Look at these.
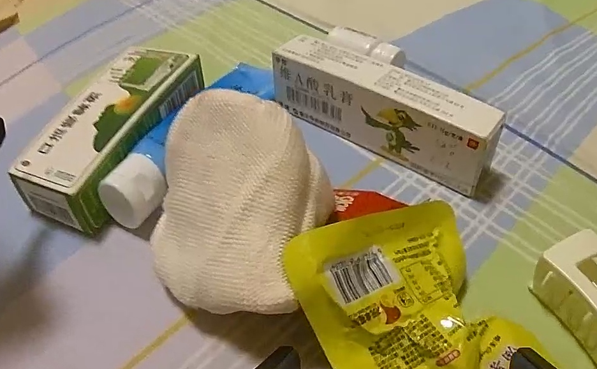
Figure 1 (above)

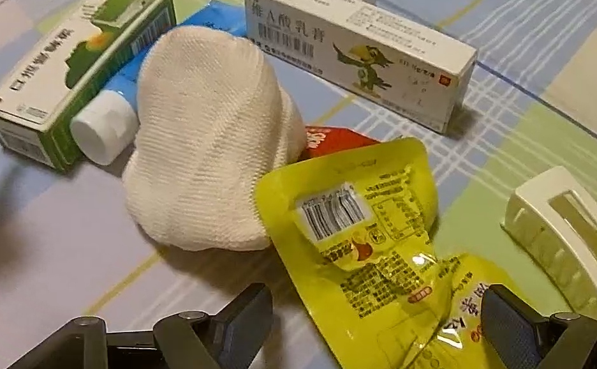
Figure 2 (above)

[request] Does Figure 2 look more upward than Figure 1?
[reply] No.
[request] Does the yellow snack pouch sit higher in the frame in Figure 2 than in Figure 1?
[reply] Yes.
